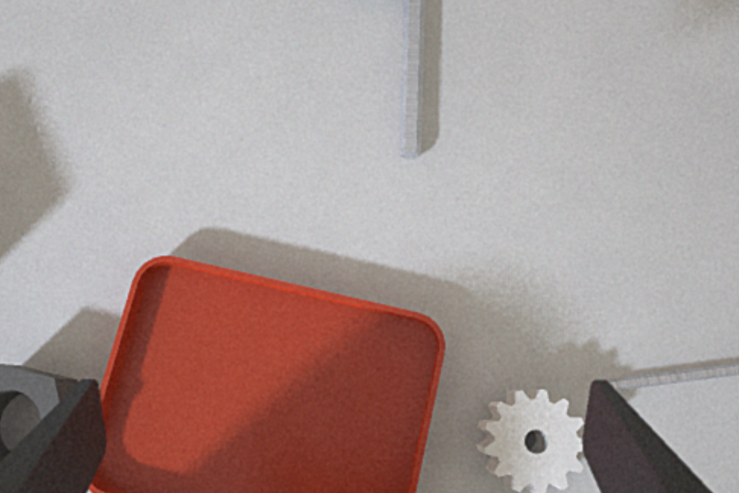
How far sideways, vertically and forward or back is the gear near column 546, row 448 from the tool tip?
Right by 67 mm; down by 72 mm; forward by 82 mm
Check whether the end effector's approach axis comes within 38 mm of the hex key near column 409, row 50. (Y/N)
N
Determine whether the driver bit near column 688, row 375 is within 80 mm of the end-effector fingertips. (Y/N)
N
